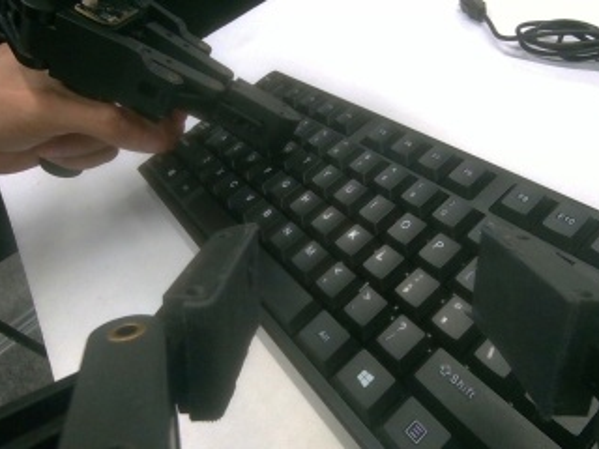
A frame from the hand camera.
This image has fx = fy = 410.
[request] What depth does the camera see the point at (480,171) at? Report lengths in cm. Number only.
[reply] 18.1
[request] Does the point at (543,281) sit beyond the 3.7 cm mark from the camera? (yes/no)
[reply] Yes.
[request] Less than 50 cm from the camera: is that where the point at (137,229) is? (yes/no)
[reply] Yes.
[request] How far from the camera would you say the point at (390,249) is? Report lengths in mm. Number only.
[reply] 171
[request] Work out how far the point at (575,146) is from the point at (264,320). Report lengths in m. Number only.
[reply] 0.181
